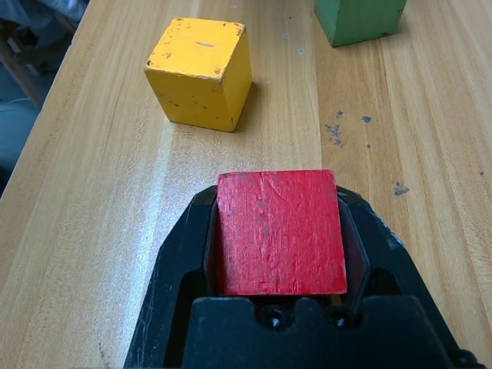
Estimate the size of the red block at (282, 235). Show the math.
True size ≈ 4.1 cm
Opposite edges: (282, 171), (282, 294)
Size in the image = 294 − 171 = 123 px
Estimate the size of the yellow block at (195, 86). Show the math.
True size ≈ 5.5 cm
Opposite edges: (189, 124), (208, 20)
Size in the image = √((208 − 189)² + (124 − 20)²) = 106 px
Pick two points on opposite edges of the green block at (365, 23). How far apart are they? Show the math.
True size ≈ 4.7 cm
Opposite edges: (320, 23), (397, 23)
Size in the image = 397 − 320 = 77 px
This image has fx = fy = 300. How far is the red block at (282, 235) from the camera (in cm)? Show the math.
Depth = focal length × true size ÷ size in the image = 300 × 4.1 ÷ 123 = 10.0 cm
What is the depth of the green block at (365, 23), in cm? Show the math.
Depth = focal length × true size ÷ size in the image = 300 × 4.7 ÷ 77 = 18.3 cm
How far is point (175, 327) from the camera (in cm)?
6.8
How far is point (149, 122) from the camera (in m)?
0.177
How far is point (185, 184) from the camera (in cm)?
15.5
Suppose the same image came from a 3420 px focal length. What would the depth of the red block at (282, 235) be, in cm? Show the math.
Depth = focal length × true size ÷ size in the image = 3420 × 4.1 ÷ 123 = 114.0 cm
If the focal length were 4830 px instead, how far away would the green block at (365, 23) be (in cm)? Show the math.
Depth = focal length × true size ÷ size in the image = 4830 × 4.7 ÷ 77 = 294.8 cm
